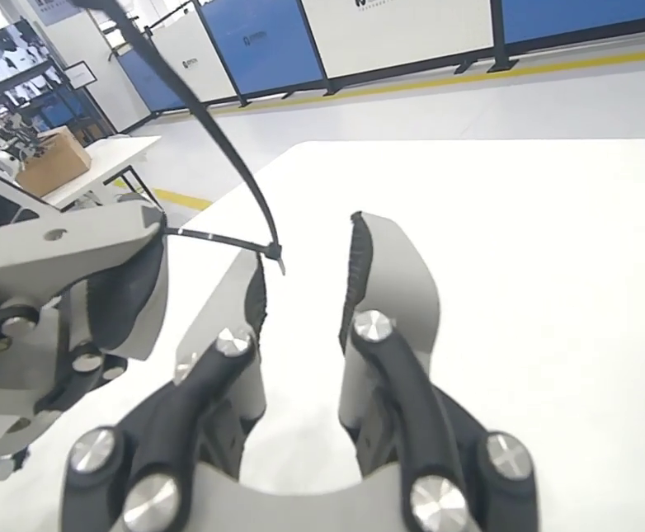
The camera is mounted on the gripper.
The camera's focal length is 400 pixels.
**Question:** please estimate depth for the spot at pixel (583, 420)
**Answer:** Relative to the camera, the spot at pixel (583, 420) sits at a depth of 0.20m.

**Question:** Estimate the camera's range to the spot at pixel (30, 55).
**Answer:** From the lens, the spot at pixel (30, 55) is about 3.31m away.

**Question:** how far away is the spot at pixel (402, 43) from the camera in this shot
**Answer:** The camera sees the spot at pixel (402, 43) at a depth of 2.33m.

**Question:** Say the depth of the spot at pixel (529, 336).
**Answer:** The camera sees the spot at pixel (529, 336) at a depth of 0.24m.

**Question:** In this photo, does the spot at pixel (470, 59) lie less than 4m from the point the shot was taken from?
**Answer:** yes

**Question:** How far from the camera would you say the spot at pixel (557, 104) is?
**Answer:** The picture puts the spot at pixel (557, 104) at a depth of 1.58m.

